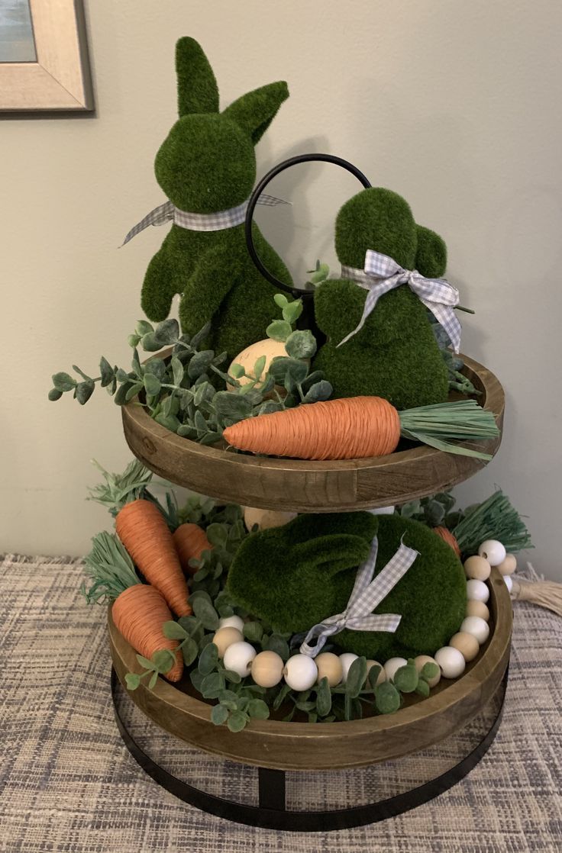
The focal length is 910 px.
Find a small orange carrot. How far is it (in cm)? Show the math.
Position in the image: (361, 430)
Edges: (223, 435), (495, 422)
Apparent size = √((495 - 223)² + (435 - 422)²) = 272 px
Physical size ≈ 18.9 cm
Distance = focal length × physical size / apparent size = 910 × 18.9 / 272 = 63.2 cm
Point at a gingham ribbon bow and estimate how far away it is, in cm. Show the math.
Position in the image: (198, 218)
Edges: (130, 230), (289, 203)
Apparent size = √((289 - 130)² + (230 - 203)²) = 161 px
Physical size ≈ 12.9 cm
Distance = focal length × physical size / apparent size = 910 × 12.9 / 161 = 72.9 cm
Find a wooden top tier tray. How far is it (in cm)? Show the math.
Position in the image: (304, 474)
Edges: (135, 455), (494, 453)
Apparent size = √((494 - 135)² + (455 - 453)²) = 359 px
Physical size ≈ 25.0 cm
Distance = focal length × physical size / apparent size = 910 × 25.0 / 359 = 63.4 cm
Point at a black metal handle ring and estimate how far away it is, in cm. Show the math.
Position in the image: (261, 189)
Edges: (256, 266), (319, 153)
Apparent size = √((319 - 256)² + (266 - 153)²) = 129 px
Physical size ≈ 10.0 cm
Distance = focal length × physical size / apparent size = 910 × 10.0 / 129 = 70.5 cm
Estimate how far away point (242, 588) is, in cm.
70.3
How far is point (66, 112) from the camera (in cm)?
84.3
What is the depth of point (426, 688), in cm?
70.1
